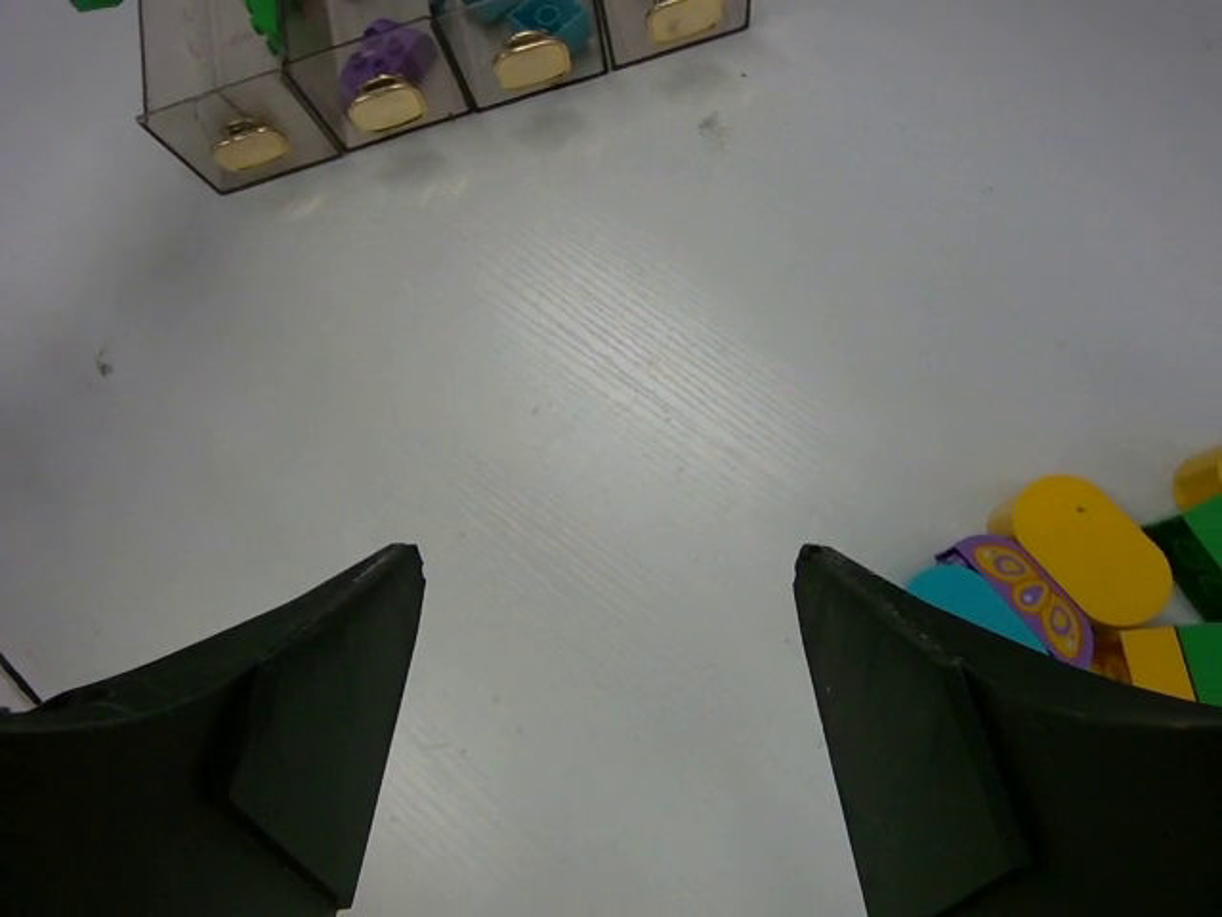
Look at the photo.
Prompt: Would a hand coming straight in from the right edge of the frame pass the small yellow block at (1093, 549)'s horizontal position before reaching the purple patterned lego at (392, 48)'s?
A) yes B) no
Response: A) yes

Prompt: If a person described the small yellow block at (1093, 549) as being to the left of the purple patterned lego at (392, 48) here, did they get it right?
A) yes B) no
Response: B) no

